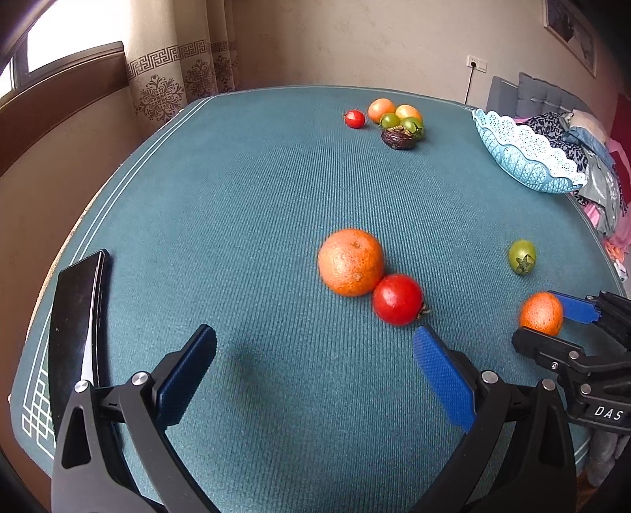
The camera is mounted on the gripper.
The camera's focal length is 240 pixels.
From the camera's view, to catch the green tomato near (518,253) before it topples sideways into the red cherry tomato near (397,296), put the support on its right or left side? left
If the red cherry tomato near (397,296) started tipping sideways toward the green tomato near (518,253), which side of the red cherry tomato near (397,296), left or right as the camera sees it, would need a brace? right
